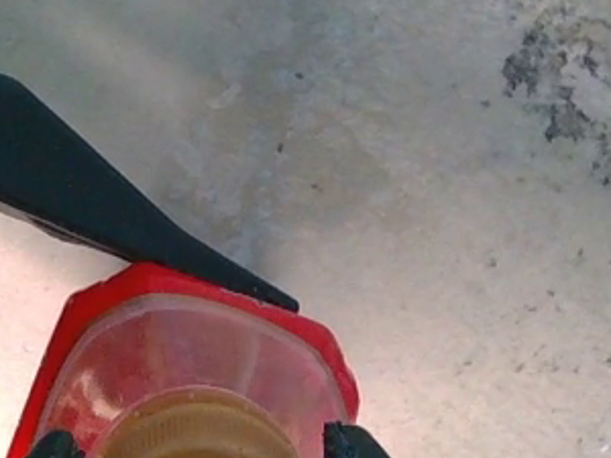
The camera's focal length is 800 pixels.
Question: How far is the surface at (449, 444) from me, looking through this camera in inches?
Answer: 12.8 inches.

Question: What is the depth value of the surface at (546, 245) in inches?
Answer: 13.3 inches.

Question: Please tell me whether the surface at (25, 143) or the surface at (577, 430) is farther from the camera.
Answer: The surface at (577, 430).

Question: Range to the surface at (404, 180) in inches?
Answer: 13.0 inches.

